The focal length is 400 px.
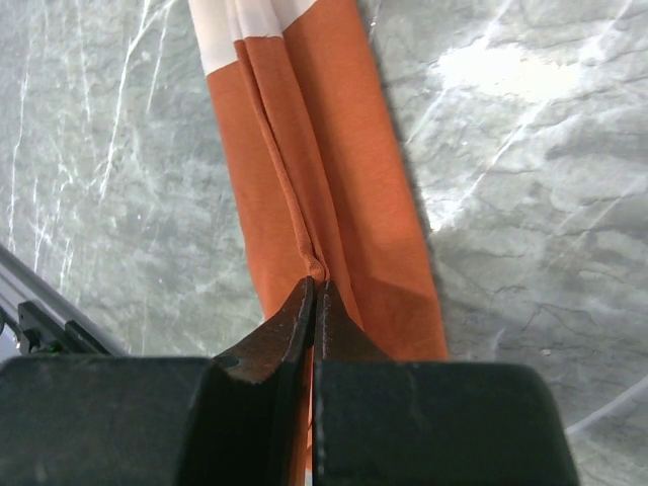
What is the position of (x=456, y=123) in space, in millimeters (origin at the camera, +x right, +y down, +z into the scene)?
(43, -41, 137)

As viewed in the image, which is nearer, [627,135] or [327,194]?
[627,135]

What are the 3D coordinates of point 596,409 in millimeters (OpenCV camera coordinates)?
(87, 55, 129)

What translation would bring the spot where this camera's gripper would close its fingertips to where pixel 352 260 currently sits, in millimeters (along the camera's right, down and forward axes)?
(14, -11, 9)

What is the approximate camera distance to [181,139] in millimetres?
221

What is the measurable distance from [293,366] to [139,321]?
0.257 metres

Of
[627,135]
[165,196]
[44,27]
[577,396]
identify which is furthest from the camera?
[44,27]

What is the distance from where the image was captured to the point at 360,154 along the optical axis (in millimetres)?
149

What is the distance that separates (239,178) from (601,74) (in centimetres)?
13.5

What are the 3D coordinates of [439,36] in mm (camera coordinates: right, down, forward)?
(37, -69, 134)

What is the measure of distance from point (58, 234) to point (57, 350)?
10.5cm

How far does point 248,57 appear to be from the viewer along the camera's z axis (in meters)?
0.153

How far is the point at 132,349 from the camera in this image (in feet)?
0.998

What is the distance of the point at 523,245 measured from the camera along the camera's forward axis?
0.132m

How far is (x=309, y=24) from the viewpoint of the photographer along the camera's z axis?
15.2 cm

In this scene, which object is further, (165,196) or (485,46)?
(165,196)

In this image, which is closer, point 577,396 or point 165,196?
point 577,396

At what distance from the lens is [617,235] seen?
0.117 meters

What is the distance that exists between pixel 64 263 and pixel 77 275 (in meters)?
0.023

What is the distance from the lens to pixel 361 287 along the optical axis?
0.158 metres

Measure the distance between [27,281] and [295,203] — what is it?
39.7cm

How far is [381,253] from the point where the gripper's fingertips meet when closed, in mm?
28

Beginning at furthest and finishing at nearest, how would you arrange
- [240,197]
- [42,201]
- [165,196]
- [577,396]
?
1. [42,201]
2. [165,196]
3. [240,197]
4. [577,396]

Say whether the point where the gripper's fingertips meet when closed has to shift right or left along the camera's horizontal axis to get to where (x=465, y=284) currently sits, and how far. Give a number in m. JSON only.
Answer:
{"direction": "right", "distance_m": 0.054}

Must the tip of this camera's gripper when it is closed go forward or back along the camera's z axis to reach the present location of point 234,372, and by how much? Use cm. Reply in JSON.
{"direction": "back", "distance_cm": 8.2}

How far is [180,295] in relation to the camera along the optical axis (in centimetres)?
25.2

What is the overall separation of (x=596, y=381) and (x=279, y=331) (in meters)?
0.106
